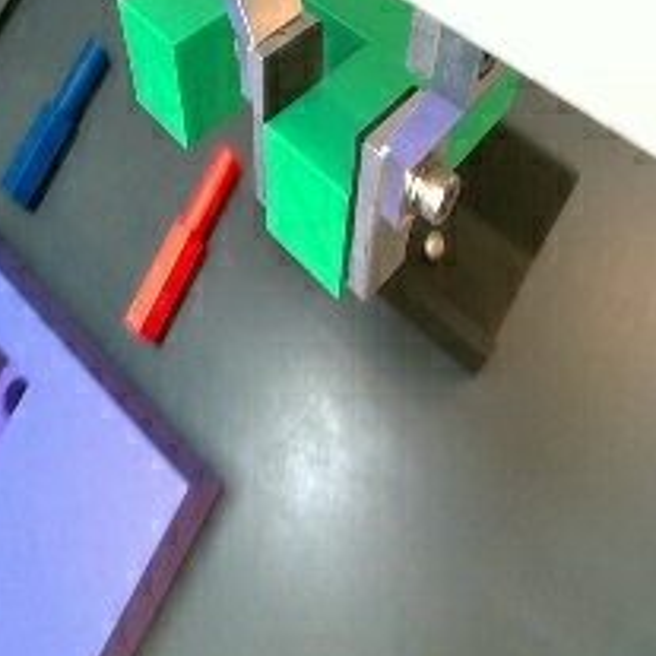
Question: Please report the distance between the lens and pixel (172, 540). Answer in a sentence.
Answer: Pixel (172, 540) lies at roughly 24.5 centimetres from the camera.

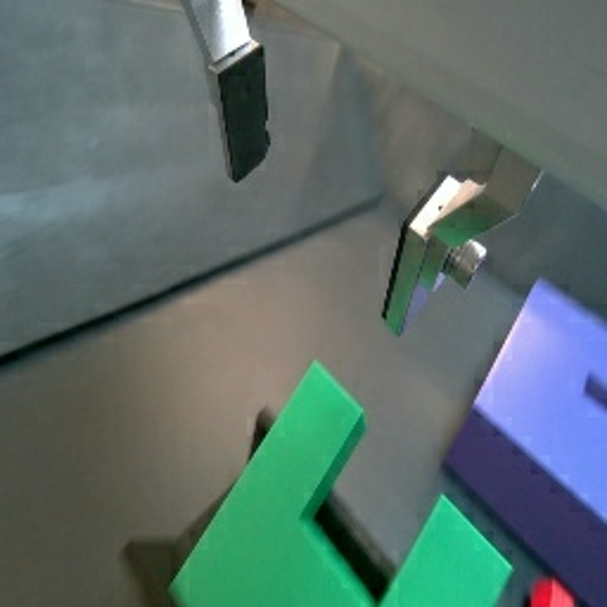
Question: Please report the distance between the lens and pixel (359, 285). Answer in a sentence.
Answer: Pixel (359, 285) lies at roughly 41.9 centimetres from the camera.

